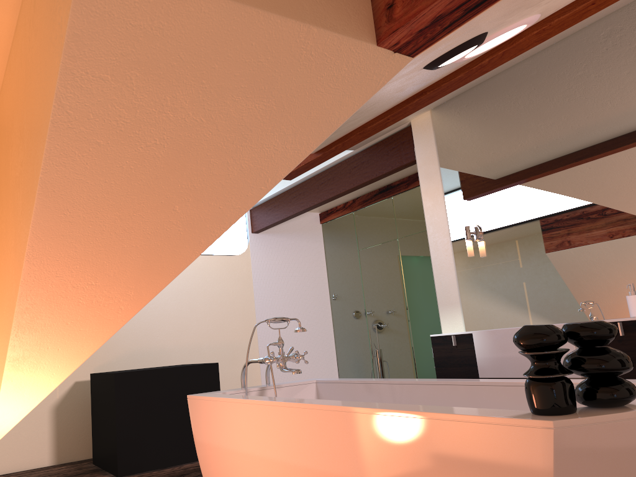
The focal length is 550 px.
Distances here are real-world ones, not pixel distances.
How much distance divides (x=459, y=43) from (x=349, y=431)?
1.29 metres

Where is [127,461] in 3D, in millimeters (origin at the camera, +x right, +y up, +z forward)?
(-1457, -1536, 4213)

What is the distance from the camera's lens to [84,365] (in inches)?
204

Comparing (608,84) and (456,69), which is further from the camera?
(608,84)

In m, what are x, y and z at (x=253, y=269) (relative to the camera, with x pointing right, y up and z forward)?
(-0.75, -0.11, 6.39)

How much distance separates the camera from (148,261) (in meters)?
1.64

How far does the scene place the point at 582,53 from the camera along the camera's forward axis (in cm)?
320

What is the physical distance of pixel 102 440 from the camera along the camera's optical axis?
4527mm

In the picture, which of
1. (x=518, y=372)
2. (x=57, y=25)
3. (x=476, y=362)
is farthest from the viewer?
(x=476, y=362)

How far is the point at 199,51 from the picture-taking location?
3.88 ft

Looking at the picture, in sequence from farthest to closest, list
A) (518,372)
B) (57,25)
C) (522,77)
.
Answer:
(522,77), (518,372), (57,25)

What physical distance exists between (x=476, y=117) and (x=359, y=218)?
9.14 feet

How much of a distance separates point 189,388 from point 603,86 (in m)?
3.67

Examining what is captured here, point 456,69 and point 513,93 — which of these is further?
point 513,93

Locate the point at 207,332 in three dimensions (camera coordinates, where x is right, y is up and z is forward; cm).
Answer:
(-119, -78, 593)

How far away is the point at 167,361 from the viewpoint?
563 cm

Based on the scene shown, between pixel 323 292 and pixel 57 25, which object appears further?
pixel 323 292

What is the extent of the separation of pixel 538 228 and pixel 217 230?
2.39 metres

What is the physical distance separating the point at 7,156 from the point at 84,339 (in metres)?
0.67

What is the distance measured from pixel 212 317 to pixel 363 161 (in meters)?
2.45

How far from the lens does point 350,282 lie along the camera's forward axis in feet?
21.6

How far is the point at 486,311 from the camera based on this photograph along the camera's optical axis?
368 centimetres

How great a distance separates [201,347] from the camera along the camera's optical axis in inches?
231
